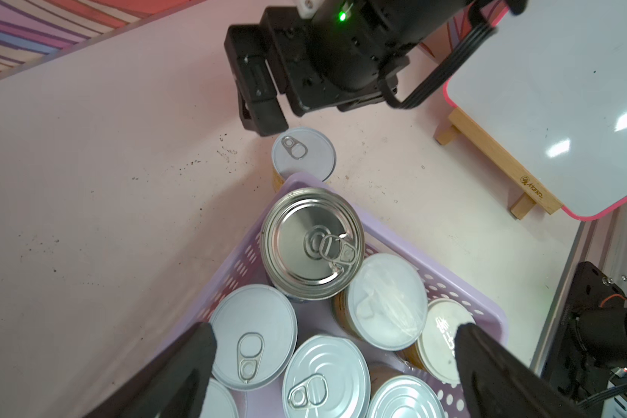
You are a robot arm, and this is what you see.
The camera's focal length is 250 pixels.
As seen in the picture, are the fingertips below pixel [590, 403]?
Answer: no
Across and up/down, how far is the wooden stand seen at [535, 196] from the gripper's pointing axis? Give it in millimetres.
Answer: 282 millimetres right, 76 millimetres down
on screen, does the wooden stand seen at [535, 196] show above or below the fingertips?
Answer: above
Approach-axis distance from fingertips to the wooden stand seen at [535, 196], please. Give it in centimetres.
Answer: about 25.2 centimetres
